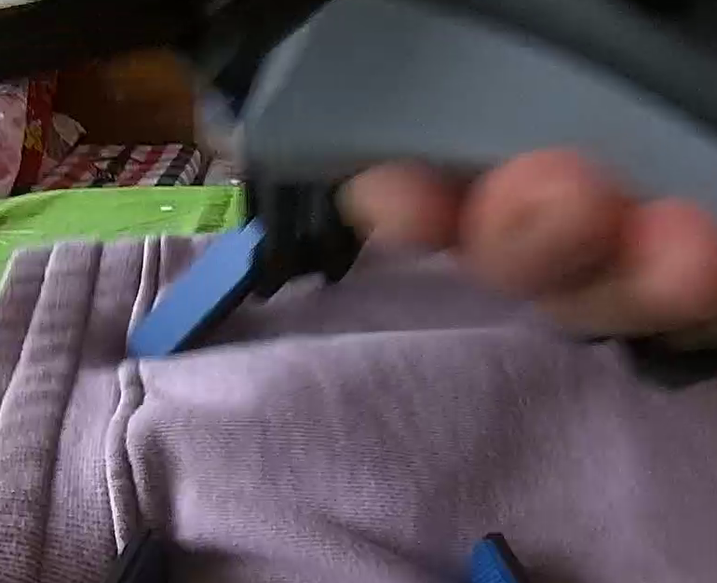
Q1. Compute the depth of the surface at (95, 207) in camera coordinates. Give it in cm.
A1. It's roughly 45.8 cm from the lens.

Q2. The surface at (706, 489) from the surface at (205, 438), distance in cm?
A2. That's roughly 14.1 cm.

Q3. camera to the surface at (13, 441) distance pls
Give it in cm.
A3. It's about 11.4 cm away.

